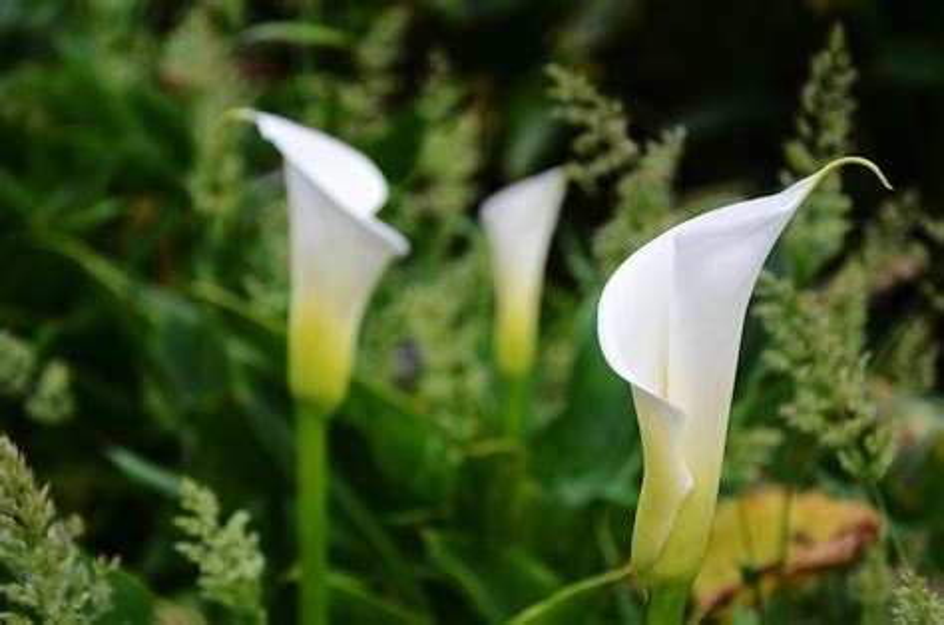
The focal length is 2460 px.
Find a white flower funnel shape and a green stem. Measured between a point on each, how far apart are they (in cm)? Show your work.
White flower funnel shape: at (690, 361), depth ≈ 85.9 cm
Green stem: at (887, 522), depth ≈ 93.7 cm
Offset across the image ≈ 10.4 cm
Depth offset = 93.7 - 85.9 = 7.8 cm
Distance = sqrt(offset across the image^2 + depth offset^2) = sqrt(10.4^2 + 7.8^2) = 13.0 cm
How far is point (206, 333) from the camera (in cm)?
130.0
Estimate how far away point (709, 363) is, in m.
0.860
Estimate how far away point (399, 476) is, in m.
1.235
